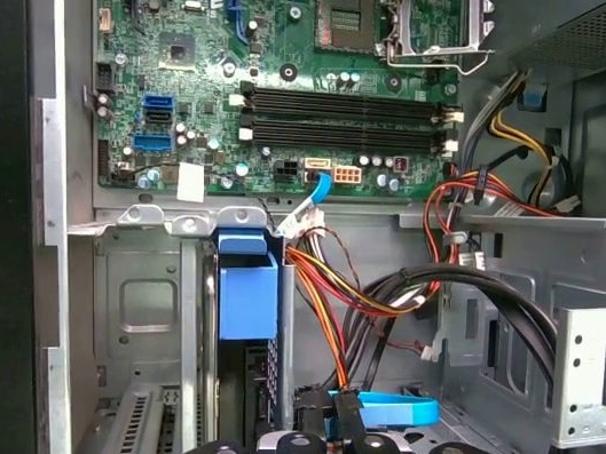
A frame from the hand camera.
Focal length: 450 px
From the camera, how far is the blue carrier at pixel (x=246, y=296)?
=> 16.7 centimeters.
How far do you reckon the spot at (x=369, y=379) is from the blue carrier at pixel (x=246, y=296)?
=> 20.3 centimeters.
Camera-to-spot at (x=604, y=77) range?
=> 34.6 centimeters.
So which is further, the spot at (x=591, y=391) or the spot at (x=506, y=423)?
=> The spot at (x=506, y=423).
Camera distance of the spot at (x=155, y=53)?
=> 29.4 centimeters.
